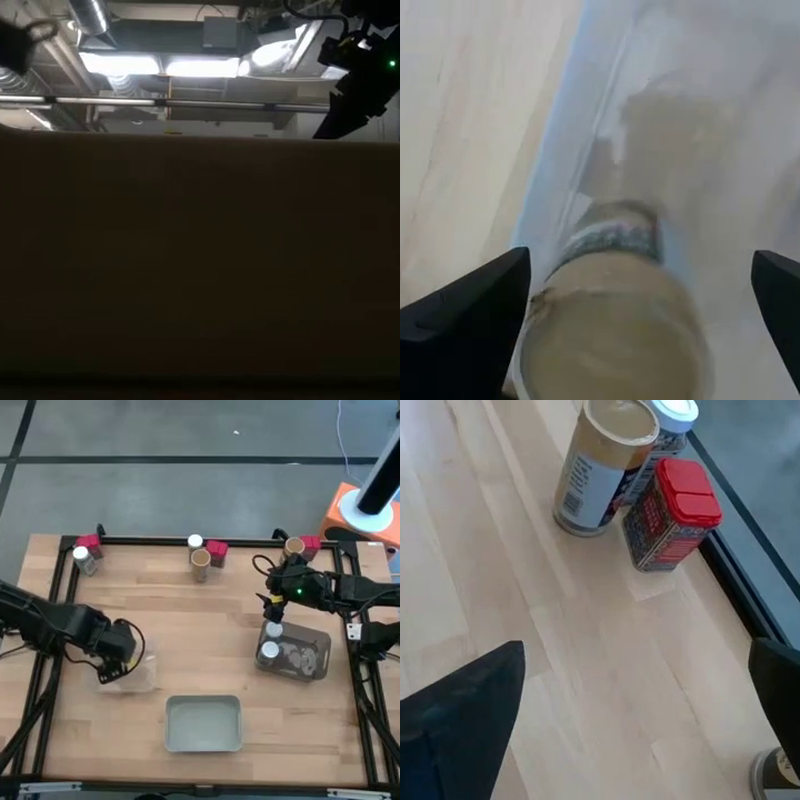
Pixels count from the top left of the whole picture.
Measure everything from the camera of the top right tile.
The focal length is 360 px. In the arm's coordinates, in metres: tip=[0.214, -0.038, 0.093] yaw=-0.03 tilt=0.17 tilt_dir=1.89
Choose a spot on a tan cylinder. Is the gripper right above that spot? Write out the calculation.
Tan cylinder: at (617, 322)
Spot straight below the gripper: (633, 266)
Gap right in the picture: about -0.005 m
Gap up in the picture: about -0.014 m
Picture right, in the arm's axes = (cos(yaw), sin(yaw)) = (cos(-0.03), sin(-0.03)) = (1.000, -0.030)
Picture up, in the arm's axes = (-sin(yaw), cos(yaw)) = (0.030, 1.000)
Move = gap right * picture right + gap up * picture up = -0.005 * (1.000, -0.030) + (-0.014) * (0.030, 1.000) = (-0.005, -0.014) m
Goal = tip + move = (0.214, -0.038) + (-0.005, -0.014) = (0.209, -0.052) m
Length of the move = sqrt((-0.005)^2 + (-0.014)^2) = 0.015 m
Lined up (within 0.02 m)? 0.015 < 0.02, so yes
